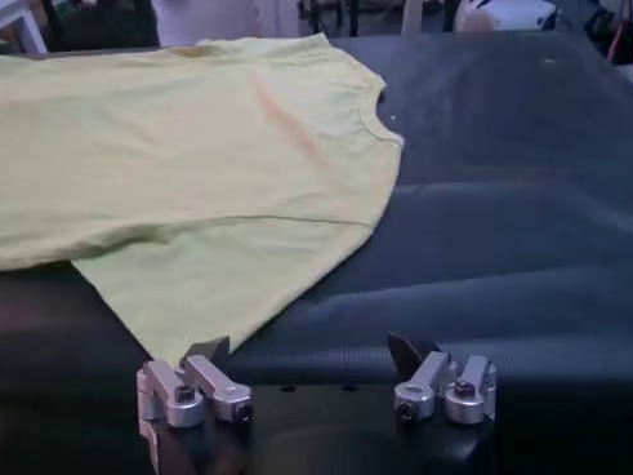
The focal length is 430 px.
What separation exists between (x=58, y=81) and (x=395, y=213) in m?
0.535

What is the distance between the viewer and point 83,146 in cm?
46.1

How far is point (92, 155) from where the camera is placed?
17.47 inches

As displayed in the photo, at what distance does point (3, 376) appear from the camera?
0.254 m

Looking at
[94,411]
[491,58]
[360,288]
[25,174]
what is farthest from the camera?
[491,58]

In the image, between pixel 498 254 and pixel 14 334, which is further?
pixel 498 254

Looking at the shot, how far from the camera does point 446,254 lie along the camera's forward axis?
342 millimetres

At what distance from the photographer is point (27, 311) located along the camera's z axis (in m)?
0.291

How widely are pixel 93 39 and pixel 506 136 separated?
188.6 cm

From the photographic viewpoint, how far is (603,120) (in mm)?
506

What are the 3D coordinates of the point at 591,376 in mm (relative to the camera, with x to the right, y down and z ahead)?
(165, 84, 263)

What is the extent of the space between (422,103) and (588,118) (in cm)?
18.8

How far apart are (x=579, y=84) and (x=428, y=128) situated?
25.1 centimetres

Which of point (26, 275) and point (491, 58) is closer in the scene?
point (26, 275)

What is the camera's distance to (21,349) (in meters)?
0.268

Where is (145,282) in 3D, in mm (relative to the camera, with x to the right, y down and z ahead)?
(-129, 33, 310)

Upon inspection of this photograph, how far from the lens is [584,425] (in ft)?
0.832

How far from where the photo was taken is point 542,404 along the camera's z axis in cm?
25.5

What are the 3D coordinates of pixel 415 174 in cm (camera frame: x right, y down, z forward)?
(9.6, -6.1, 42.4)

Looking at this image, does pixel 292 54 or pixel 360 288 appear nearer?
pixel 360 288

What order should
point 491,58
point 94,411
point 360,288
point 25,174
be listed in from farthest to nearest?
1. point 491,58
2. point 25,174
3. point 360,288
4. point 94,411

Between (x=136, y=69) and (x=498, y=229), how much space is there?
0.556 m

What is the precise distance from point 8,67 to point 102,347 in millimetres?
605
